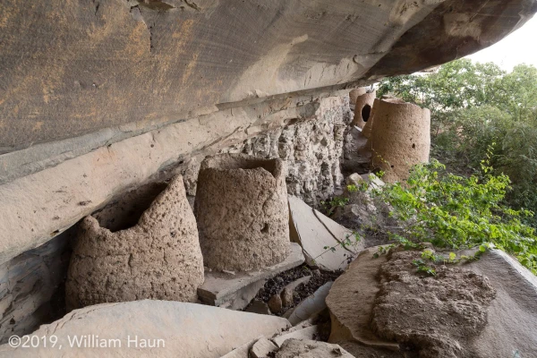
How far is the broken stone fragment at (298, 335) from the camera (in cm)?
232.8
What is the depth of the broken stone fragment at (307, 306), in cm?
277.9
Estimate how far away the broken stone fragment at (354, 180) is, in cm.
498.0
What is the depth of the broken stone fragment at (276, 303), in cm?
275.6
